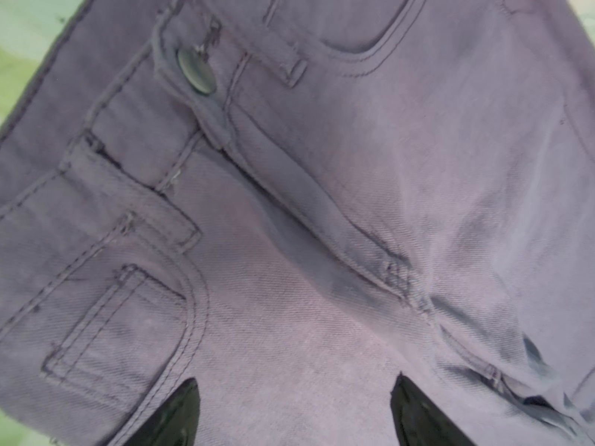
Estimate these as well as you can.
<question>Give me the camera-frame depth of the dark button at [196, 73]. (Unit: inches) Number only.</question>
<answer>4.7</answer>
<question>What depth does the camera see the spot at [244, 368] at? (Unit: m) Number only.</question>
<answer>0.138</answer>
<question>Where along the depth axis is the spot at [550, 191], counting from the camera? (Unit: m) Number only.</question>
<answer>0.214</answer>
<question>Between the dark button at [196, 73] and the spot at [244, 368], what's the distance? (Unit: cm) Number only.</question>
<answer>14.4</answer>
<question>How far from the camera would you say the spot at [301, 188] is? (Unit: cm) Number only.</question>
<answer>13.9</answer>
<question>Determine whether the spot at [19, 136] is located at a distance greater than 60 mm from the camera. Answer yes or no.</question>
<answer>yes</answer>
